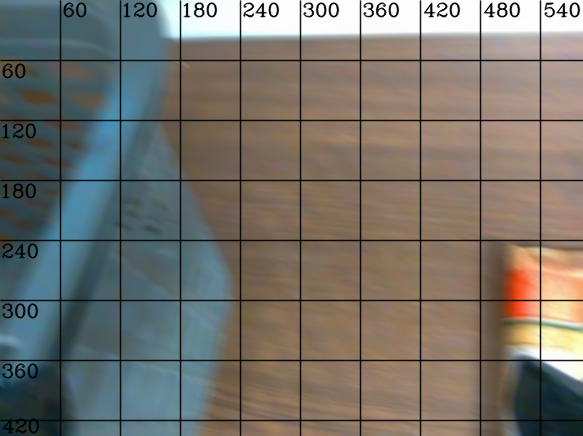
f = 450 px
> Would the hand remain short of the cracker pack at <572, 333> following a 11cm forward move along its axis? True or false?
True.
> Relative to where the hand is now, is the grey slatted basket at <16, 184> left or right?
Left.
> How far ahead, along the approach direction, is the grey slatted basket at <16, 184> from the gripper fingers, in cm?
Around 28.1cm.
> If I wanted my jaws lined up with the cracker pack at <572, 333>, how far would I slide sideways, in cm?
Right 20.4cm.
